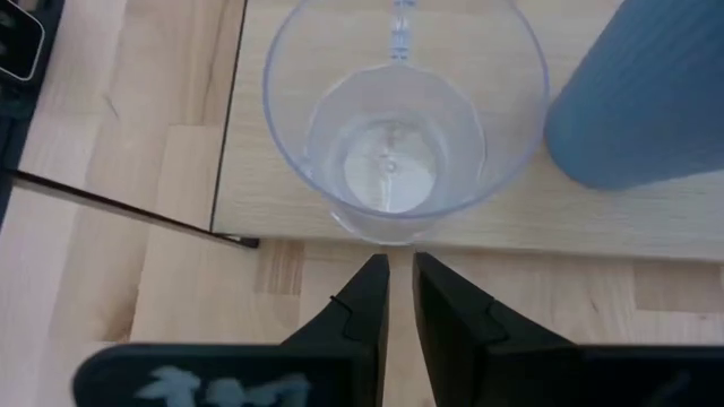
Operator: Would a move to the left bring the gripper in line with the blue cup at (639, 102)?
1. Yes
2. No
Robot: 2. No
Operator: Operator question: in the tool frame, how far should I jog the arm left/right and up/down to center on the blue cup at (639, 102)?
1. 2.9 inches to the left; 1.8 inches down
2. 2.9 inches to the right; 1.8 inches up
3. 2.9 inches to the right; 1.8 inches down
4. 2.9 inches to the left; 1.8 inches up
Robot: 2. 2.9 inches to the right; 1.8 inches up
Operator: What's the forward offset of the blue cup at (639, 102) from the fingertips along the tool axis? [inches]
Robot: 0.7 inches
